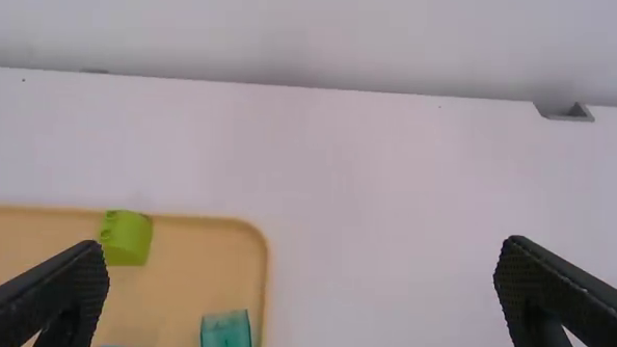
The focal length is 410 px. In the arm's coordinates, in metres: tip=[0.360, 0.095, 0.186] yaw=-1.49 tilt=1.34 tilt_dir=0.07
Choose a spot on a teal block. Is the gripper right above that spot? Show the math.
Teal block: at (227, 336)
Going straight down, the gripper lands: below the picture
Offset right in the picture ≈ -0.041 m
Offset up in the picture ≈ 0.066 m
Picture right, in the arm's axes = (cos(yaw), sin(yaw)) = (cos(-1.49), sin(-1.49)) = (0.081, -0.997)
Picture up, in the arm's axes = (-sin(yaw), cos(yaw)) = (0.997, 0.081)
Move = offset right × picture right + offset up × picture up = -0.041 × (0.081, -0.997) + 0.066 × (0.997, 0.081) = (0.062, 0.046) m
Goal = tip + move = (0.360, 0.095) + (0.062, 0.046) = (0.422, 0.141) m
Length of the move = √(0.062² + 0.046²) = 0.077 m
Lined up (within 0.02 m)? 0.077 ≥ 0.02, so no
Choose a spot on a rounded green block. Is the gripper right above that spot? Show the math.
Rounded green block: at (125, 236)
Going straight down, the gripper lands: below the picture
Offset right in the picture ≈ -0.127 m
Offset up in the picture ≈ 0.128 m
Picture right, in the arm's axes = (cos(yaw), sin(yaw)) = (cos(-1.49), sin(-1.49)) = (0.081, -0.997)
Picture up, in the arm's axes = (-sin(yaw), cos(yaw)) = (0.997, 0.081)
Move = offset right × picture right + offset up × picture up = -0.127 × (0.081, -0.997) + 0.128 × (0.997, 0.081) = (0.117, 0.137) m
Goal = tip + move = (0.360, 0.095) + (0.117, 0.137) = (0.477, 0.232) m
Length of the move = √(0.117² + 0.137²) = 0.180 m
Lined up (within 0.02 m)? 0.180 ≥ 0.02, so no
